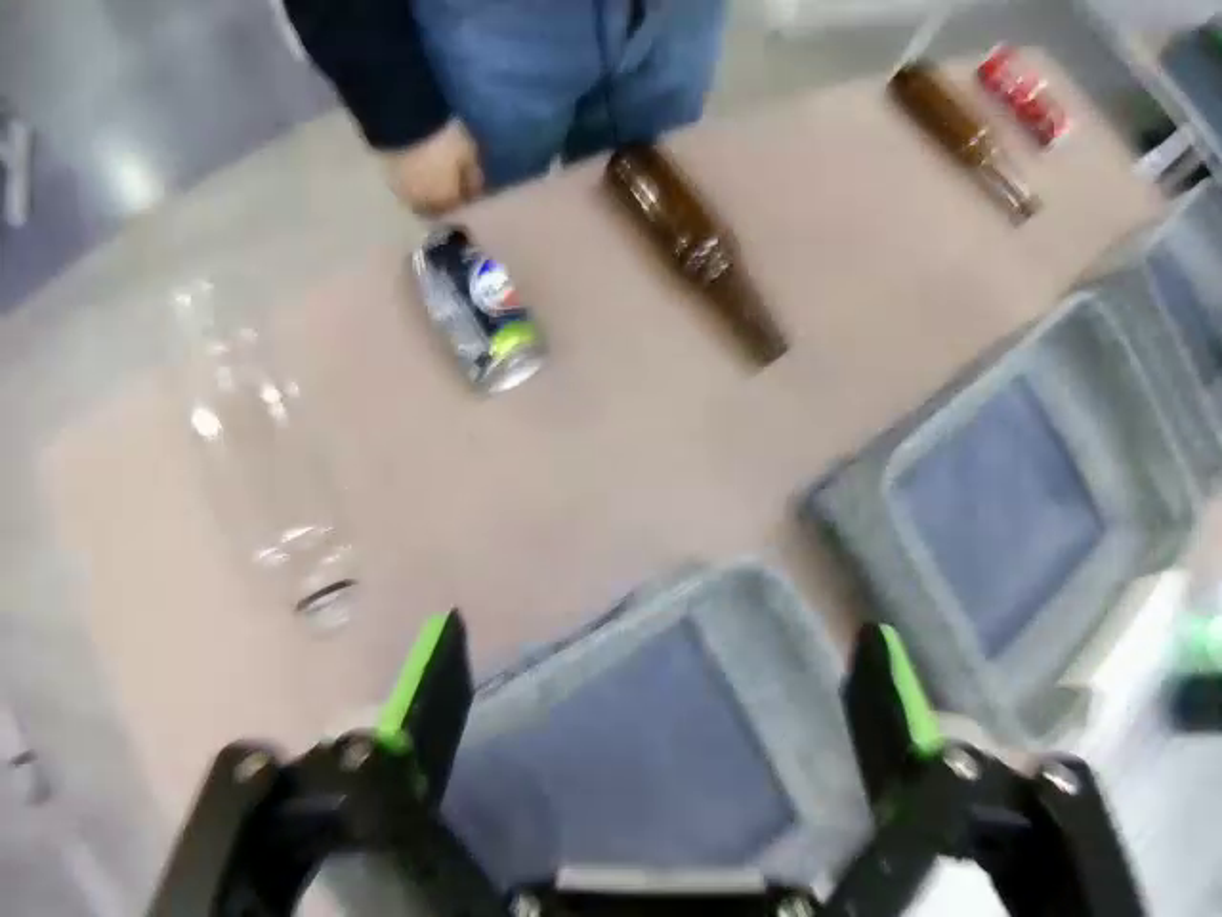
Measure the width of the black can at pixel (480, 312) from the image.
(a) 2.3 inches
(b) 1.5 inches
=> (a)
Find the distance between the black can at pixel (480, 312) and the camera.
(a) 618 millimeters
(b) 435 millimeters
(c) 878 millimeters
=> (b)
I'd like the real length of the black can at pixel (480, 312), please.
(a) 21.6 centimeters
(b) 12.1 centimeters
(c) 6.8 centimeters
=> (b)
